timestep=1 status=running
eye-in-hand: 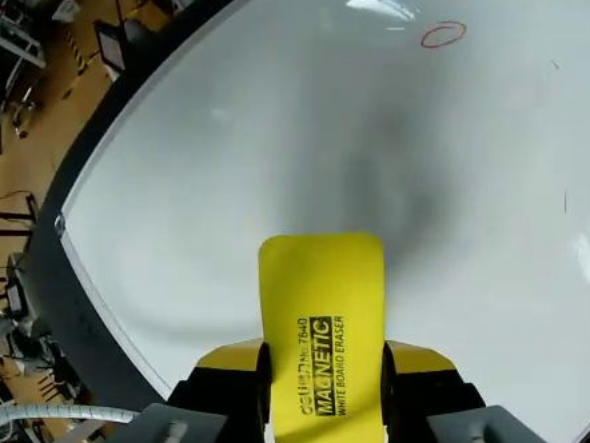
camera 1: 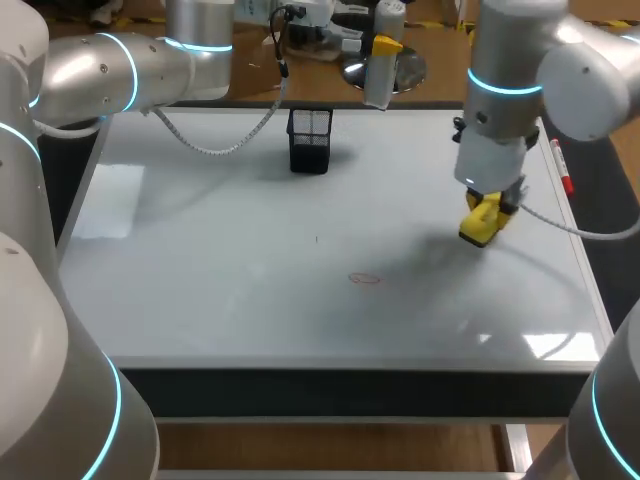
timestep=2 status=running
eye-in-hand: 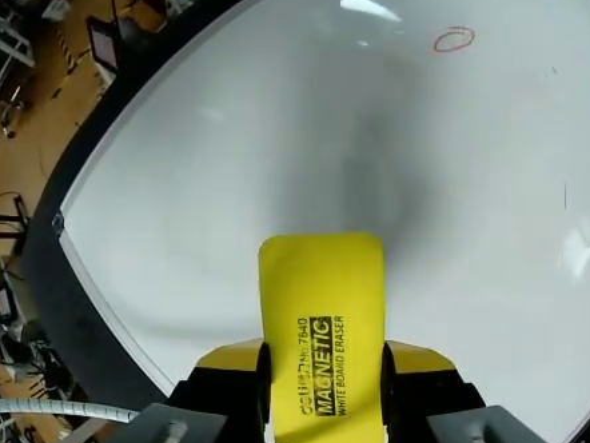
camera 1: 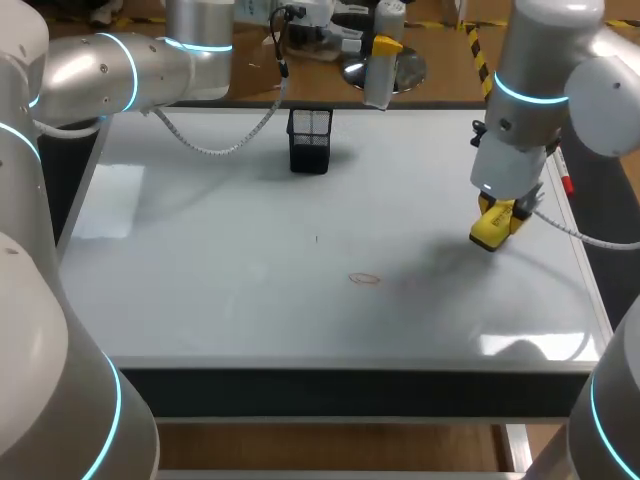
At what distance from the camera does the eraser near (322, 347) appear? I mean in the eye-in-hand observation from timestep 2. 9.1 cm
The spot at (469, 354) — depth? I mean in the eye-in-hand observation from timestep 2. 15.6 cm
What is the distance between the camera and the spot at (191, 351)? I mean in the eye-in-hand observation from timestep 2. 18.4 cm
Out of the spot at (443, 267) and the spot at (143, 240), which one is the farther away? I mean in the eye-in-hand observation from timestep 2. the spot at (143, 240)
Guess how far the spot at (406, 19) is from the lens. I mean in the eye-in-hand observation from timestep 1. 16.4 cm
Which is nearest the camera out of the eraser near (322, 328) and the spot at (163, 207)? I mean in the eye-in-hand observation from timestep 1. the eraser near (322, 328)
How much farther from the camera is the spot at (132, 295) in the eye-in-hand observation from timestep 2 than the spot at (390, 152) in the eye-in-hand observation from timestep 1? 2.8 cm
